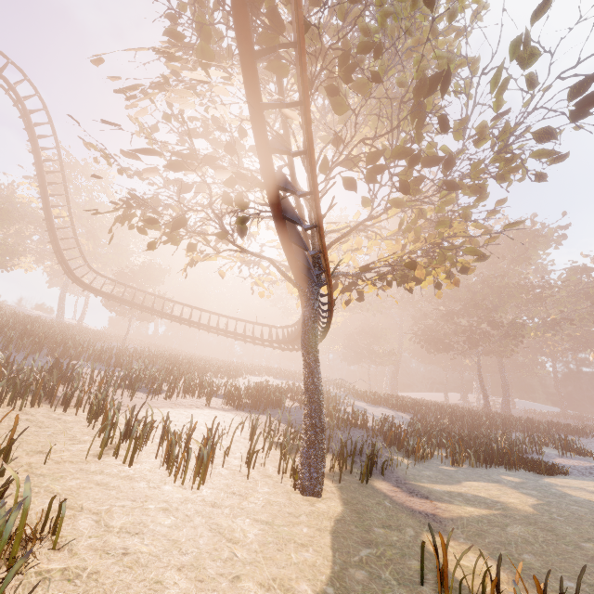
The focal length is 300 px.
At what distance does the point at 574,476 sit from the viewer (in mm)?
13859

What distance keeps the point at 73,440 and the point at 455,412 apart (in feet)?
118

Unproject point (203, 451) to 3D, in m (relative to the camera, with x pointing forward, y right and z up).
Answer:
(7.64, -2.40, -3.98)

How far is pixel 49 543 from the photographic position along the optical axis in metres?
4.75

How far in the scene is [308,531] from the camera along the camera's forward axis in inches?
254

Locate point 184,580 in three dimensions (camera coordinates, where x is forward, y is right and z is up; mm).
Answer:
(4523, -1717, -4318)

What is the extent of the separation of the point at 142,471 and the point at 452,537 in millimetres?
7794

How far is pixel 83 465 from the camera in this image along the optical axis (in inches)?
289

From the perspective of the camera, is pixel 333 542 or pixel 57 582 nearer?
pixel 57 582

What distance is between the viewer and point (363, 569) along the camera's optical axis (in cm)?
550

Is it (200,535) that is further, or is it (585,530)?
(585,530)

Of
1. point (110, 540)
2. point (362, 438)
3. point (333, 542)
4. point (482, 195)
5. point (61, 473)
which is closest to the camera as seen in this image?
point (110, 540)

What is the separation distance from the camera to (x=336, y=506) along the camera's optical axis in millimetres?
7820

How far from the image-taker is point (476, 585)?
5.44 m

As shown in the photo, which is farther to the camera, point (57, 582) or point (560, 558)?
point (560, 558)

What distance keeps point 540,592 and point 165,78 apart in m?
11.5

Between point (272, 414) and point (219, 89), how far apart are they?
1516cm

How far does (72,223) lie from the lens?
81.4 feet

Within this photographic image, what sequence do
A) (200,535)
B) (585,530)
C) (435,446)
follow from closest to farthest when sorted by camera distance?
(200,535) → (585,530) → (435,446)

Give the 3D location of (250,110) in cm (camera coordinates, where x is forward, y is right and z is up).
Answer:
(682, -108, 427)

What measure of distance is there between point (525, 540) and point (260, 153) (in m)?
11.4

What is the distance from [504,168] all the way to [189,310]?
6751cm

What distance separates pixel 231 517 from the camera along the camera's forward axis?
21.0 feet
